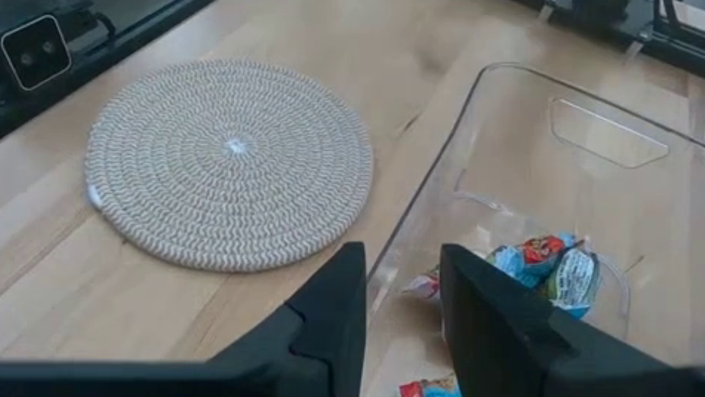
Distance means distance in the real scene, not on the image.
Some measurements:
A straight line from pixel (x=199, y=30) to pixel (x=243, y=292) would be 27.7 cm long.
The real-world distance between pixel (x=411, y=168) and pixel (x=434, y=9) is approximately 25.3 cm.
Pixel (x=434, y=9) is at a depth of 53.7 cm.
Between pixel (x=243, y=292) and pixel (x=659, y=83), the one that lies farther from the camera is pixel (x=659, y=83).
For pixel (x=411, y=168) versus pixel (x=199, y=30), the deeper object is pixel (x=199, y=30).
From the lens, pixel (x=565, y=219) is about 36.5 cm away.
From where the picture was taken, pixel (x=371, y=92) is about 42.6 cm away.
